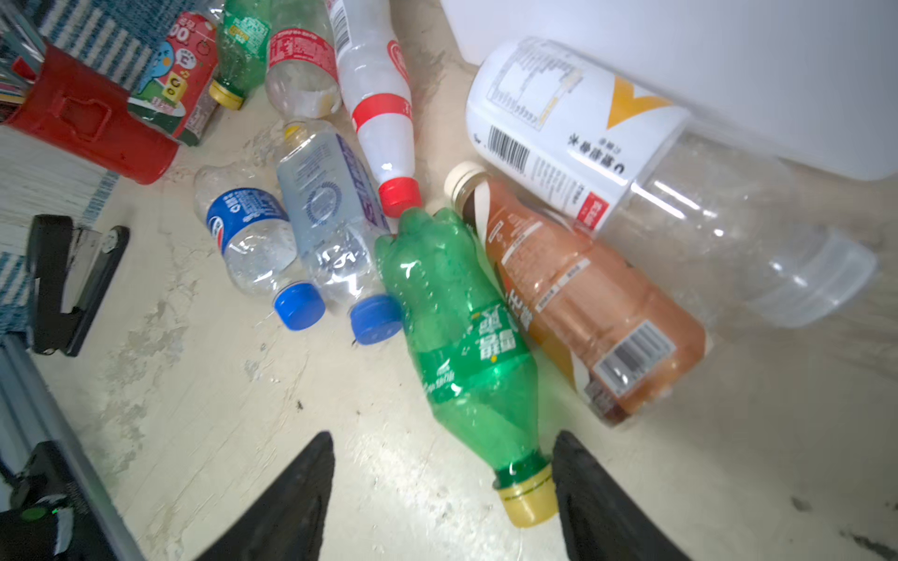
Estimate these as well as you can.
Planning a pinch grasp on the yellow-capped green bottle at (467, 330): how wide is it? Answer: 0.056 meters
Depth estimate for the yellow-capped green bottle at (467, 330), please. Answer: 0.153 meters
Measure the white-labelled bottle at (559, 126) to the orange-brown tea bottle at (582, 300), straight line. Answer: 0.079 meters
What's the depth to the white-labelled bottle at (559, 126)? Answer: 0.152 meters
